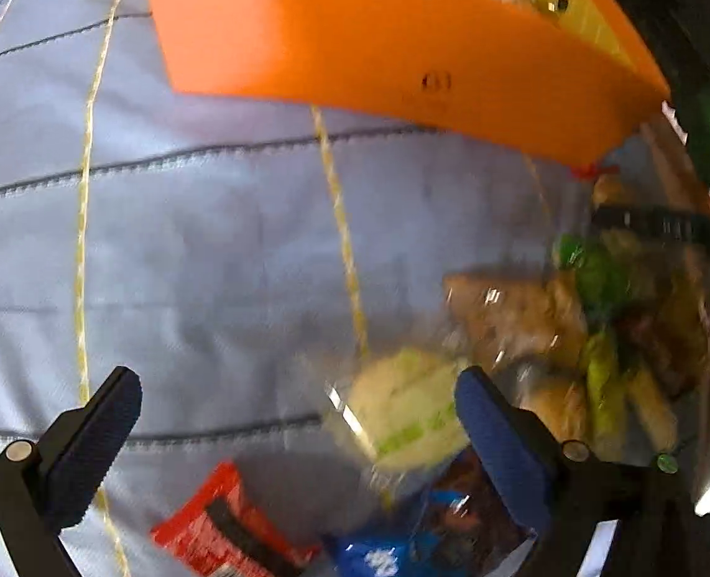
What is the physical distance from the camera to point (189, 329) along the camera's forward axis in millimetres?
139

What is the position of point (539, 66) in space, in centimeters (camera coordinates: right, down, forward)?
(9.7, -10.5, 15.0)

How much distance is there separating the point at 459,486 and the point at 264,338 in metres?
0.11

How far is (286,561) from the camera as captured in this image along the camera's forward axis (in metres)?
0.13

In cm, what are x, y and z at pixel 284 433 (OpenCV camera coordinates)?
(-2.6, 5.8, 14.3)

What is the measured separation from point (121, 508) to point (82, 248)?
0.376 feet

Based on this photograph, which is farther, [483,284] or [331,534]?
[483,284]

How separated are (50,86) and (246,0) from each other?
13.1 centimetres

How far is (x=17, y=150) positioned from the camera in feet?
0.43

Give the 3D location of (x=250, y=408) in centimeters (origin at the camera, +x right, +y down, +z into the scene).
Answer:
(-3.9, 4.7, 14.0)

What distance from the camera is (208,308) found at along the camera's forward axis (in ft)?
0.47

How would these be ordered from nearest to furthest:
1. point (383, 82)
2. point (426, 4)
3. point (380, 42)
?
point (426, 4)
point (380, 42)
point (383, 82)

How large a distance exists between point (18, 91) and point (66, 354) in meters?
0.17

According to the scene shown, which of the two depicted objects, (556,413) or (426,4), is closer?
(426,4)

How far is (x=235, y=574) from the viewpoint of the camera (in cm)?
12.5

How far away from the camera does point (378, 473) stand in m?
0.15

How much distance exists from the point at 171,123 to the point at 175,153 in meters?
0.02

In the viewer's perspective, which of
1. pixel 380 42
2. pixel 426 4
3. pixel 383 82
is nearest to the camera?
pixel 426 4

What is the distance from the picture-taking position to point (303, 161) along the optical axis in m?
0.17

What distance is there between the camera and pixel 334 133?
0.579ft

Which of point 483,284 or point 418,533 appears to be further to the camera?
point 483,284

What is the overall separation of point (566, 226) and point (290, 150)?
166 mm

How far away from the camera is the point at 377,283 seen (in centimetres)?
16.5
